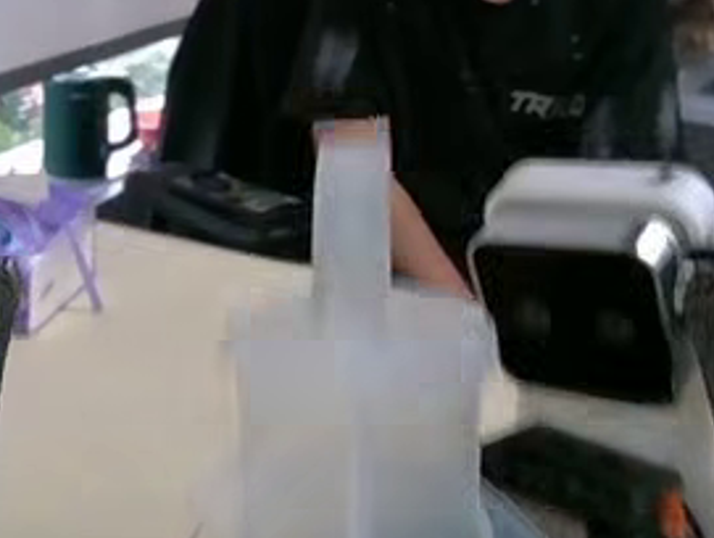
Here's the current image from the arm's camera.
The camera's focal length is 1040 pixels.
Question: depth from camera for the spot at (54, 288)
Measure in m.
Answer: 0.623

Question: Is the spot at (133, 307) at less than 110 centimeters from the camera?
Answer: yes

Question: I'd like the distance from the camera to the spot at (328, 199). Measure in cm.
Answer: 16.7

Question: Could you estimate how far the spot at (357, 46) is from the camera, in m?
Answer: 1.105

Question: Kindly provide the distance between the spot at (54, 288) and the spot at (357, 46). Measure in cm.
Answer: 57.3

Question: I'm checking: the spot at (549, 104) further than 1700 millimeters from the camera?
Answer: no

